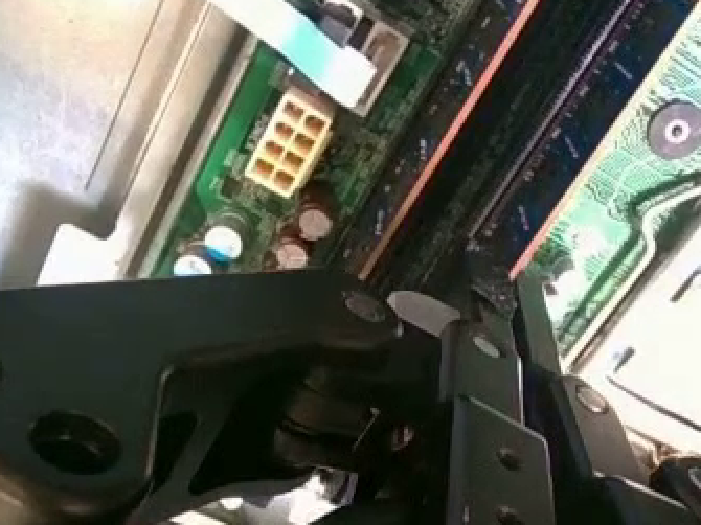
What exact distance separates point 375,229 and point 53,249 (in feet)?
0.257

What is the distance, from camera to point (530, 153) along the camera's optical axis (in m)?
0.160

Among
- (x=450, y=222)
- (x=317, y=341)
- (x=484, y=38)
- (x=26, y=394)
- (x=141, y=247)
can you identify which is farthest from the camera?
(x=141, y=247)

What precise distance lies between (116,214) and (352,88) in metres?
0.078

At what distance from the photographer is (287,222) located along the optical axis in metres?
0.172

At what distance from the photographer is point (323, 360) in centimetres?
10.5

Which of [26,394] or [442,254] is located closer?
[26,394]

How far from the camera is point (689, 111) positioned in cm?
16.4

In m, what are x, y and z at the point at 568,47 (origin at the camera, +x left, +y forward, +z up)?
(-0.041, 0.156, 0.041)

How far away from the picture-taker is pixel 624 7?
0.149m

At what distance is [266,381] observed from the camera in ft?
0.330

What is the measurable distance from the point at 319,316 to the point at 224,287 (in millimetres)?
13

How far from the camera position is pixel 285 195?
16.6cm

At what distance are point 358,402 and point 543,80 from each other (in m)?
0.081

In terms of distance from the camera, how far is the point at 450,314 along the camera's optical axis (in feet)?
0.444

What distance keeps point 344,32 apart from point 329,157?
2.6cm

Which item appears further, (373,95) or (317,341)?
(373,95)

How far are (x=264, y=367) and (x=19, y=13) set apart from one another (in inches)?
4.79

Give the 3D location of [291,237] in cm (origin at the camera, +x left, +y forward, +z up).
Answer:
(1.1, 17.1, 0.5)

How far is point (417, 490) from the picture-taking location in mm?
91

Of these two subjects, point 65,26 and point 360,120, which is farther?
point 65,26

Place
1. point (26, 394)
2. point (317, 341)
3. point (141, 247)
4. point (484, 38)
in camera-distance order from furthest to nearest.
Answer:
point (141, 247)
point (484, 38)
point (317, 341)
point (26, 394)

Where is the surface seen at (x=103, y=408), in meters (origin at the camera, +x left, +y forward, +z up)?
(0.022, 0.076, -0.013)
